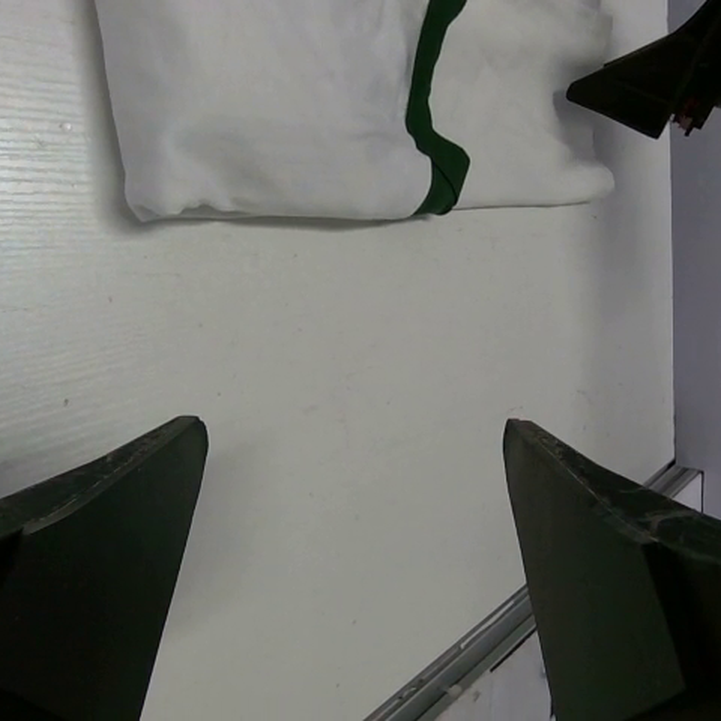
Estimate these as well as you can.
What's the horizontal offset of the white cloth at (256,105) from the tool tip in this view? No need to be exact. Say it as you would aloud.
Left: four centimetres.
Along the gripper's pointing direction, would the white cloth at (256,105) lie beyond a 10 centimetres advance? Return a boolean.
True
